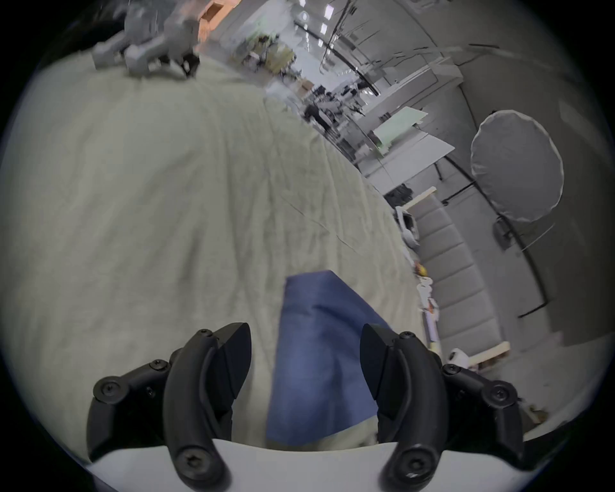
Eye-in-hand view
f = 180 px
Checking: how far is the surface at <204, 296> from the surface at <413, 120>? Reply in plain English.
Around 446.4 centimetres.
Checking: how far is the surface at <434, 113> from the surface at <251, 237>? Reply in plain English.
Around 760.2 centimetres.
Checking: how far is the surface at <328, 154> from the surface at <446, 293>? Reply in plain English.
Around 94.6 centimetres.
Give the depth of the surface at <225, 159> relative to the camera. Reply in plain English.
It's about 21.9 centimetres away.
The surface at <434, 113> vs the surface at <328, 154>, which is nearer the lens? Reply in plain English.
The surface at <328, 154> is closest.
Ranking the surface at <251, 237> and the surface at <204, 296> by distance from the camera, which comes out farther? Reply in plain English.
It's the surface at <251, 237>.
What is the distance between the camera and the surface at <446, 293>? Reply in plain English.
Approximately 80.1 centimetres.
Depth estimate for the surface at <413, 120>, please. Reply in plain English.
The camera is 280.4 centimetres from the surface at <413, 120>.
